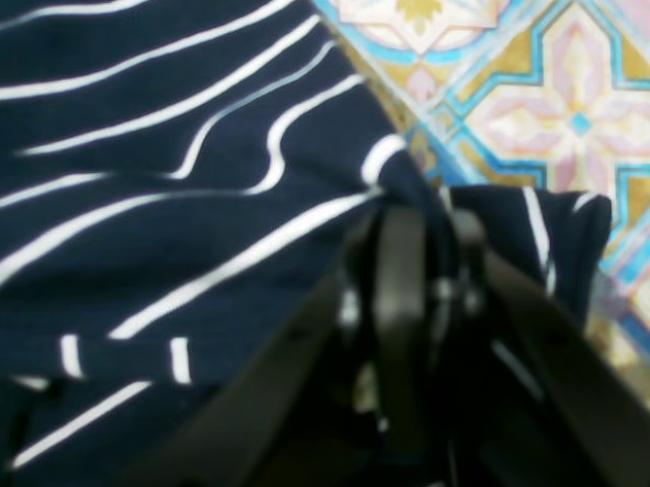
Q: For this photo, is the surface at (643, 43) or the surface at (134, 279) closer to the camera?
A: the surface at (134, 279)
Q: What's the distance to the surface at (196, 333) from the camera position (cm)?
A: 16.7 cm
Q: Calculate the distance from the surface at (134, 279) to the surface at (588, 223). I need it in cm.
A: 13.4 cm
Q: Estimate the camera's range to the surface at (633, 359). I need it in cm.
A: 18.6 cm
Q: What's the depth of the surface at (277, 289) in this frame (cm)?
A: 16.6 cm
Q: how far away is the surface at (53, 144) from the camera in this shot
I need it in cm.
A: 18.4 cm
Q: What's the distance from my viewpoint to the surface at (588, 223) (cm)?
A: 16.1 cm
